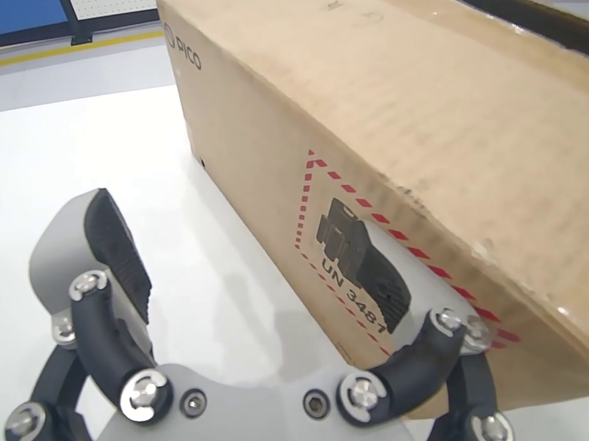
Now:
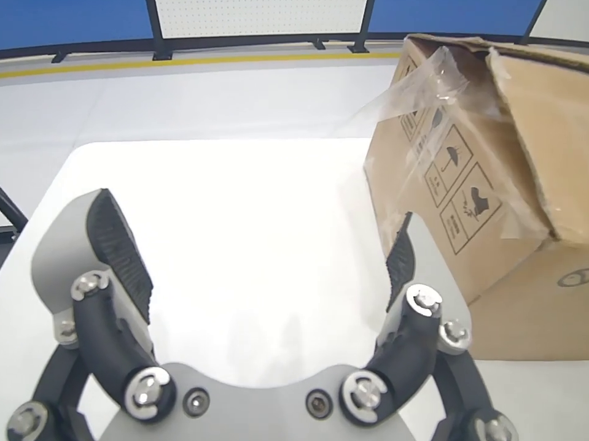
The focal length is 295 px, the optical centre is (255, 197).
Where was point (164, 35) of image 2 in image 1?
[79, 17]
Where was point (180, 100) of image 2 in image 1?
[108, 83]
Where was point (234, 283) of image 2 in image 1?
[130, 210]
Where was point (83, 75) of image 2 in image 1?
out of view
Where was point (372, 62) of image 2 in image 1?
hidden
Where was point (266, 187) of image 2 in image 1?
[163, 128]
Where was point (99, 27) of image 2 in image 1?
[6, 17]
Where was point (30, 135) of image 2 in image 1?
out of view
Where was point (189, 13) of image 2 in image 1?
out of view
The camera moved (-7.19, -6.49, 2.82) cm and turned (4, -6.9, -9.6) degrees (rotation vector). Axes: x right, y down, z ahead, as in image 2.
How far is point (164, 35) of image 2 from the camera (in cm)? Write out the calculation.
Match in image 1: (79, 17)
Lens distortion: too large to triangulate
Depth ≈ 192.0 cm
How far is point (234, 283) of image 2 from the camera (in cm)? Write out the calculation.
Match in image 1: (130, 210)
Lens distortion: small
Without the rotation = (130, 210) rotated by (-4, 6.9, 9.6) degrees = (168, 212)
Disparity in y = 212 - 283 = -71 px
Pixels from centre = 212 - 197 = 15 px
Depth = (focal length × move down - pixels from centre × move ahead) / disparity = (295 × (-6.49) - 15 × 2.82) / (-71) = (-1914.55 - 42.3) / (-71) = -1956.85 / (-71) = 27.6 cm
